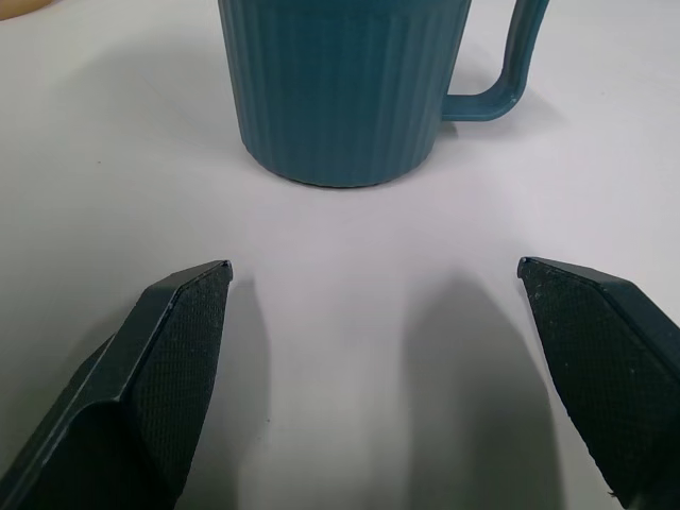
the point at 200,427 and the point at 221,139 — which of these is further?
the point at 221,139

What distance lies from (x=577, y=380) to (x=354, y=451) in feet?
0.152

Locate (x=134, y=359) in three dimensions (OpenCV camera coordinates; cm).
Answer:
(-2.9, 1.5, 6.0)

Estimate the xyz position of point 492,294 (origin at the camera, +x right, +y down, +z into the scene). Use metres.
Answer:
(0.043, 0.011, 0.113)

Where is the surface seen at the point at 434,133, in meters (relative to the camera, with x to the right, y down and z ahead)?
(0.035, -0.042, 0.145)

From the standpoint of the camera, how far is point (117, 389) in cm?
5.6

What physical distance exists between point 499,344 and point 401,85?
0.241 feet

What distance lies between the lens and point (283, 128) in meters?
0.127

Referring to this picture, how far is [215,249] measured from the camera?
4.72 inches

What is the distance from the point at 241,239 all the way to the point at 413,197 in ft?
0.189

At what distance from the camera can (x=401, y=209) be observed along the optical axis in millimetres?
134

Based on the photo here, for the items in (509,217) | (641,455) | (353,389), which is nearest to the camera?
(641,455)

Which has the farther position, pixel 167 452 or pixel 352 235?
pixel 352 235

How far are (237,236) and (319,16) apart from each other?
0.062 m

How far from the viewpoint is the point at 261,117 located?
130mm

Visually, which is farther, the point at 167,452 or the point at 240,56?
the point at 240,56

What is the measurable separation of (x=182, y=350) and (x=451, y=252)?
3.19 inches

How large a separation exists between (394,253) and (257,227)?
0.136ft

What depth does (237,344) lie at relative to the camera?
4.01 inches

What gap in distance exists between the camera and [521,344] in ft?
0.341

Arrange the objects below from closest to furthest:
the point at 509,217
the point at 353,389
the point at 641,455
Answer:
1. the point at 641,455
2. the point at 353,389
3. the point at 509,217

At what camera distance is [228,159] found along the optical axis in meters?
0.147

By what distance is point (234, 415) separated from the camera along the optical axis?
0.092 meters
